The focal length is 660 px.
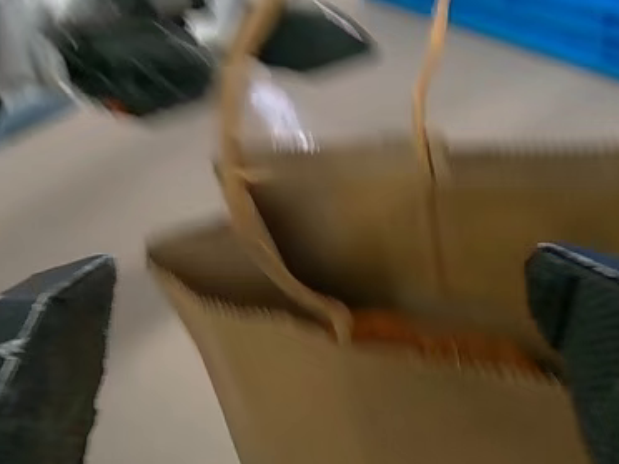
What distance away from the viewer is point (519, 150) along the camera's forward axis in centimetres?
17.0

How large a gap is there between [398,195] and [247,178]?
49 mm

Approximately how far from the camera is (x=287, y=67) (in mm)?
271

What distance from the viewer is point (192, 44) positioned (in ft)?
0.76

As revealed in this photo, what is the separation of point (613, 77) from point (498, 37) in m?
0.11

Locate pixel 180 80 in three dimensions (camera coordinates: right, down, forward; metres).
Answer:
(-0.046, -0.054, 0.229)

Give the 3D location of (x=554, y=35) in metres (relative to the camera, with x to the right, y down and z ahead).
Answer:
(0.192, -0.154, 0.519)

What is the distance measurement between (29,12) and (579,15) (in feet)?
1.30

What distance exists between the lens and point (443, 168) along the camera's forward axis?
184 millimetres

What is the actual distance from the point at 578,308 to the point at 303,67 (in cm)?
19.8

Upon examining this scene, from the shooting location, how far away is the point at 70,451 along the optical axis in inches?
3.06

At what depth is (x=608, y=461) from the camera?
0.09 m

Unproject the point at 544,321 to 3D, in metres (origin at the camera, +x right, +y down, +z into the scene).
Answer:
(0.035, 0.013, 0.101)

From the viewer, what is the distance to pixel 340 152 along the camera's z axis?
197 mm

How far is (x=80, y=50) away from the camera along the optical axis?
236mm

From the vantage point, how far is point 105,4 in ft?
0.86
